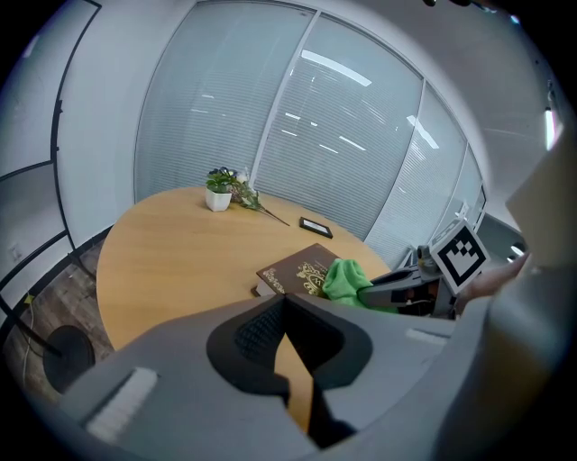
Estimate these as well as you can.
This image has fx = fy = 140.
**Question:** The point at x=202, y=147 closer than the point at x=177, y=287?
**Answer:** no

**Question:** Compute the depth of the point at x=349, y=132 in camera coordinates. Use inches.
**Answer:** approx. 30.9 inches

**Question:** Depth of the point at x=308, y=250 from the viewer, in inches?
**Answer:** approx. 12.3 inches

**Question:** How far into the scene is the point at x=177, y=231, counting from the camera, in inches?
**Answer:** approx. 10.6 inches

